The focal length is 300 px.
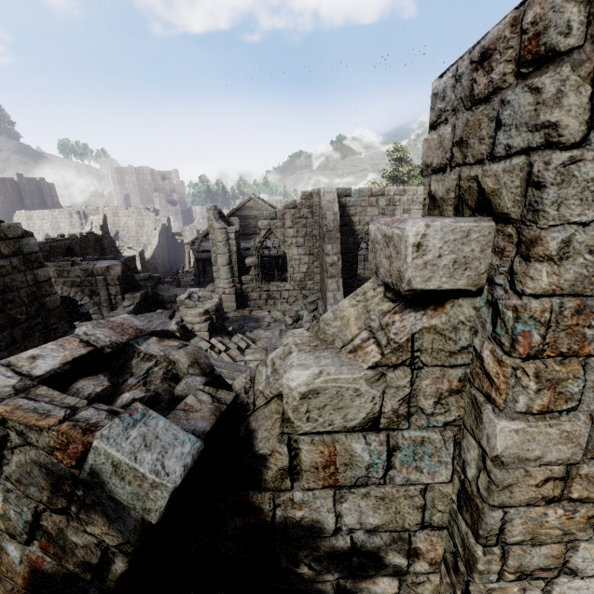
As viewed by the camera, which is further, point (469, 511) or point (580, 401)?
point (469, 511)

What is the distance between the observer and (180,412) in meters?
1.93

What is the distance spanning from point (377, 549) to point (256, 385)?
1.59m

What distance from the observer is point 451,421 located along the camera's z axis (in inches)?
79.8

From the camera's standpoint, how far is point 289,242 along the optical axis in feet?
51.6

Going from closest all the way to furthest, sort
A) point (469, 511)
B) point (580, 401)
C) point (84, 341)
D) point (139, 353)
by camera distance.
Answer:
point (580, 401)
point (469, 511)
point (84, 341)
point (139, 353)

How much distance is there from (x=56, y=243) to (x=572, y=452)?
2381cm

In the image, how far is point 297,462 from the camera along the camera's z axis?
2.08 metres

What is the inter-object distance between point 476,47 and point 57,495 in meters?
3.37

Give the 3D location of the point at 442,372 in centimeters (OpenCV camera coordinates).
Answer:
(94, 48, 192)

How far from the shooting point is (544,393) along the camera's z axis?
1.57 m

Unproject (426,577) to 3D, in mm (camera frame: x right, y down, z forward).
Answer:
(1072, 2318, 2460)

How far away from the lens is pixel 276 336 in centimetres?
1262

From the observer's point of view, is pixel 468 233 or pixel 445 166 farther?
pixel 445 166

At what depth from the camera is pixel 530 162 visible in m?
1.37

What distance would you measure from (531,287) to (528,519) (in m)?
1.51

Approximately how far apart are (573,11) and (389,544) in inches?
129

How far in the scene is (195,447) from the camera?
5.36 feet

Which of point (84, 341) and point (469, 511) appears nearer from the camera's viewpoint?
point (469, 511)

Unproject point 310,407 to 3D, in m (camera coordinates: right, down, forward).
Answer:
(0.09, 0.71, 1.92)

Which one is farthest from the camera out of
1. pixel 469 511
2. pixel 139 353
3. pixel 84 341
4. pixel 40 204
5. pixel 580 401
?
pixel 40 204

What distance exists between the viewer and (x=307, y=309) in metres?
14.5

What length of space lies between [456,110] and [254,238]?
22191mm
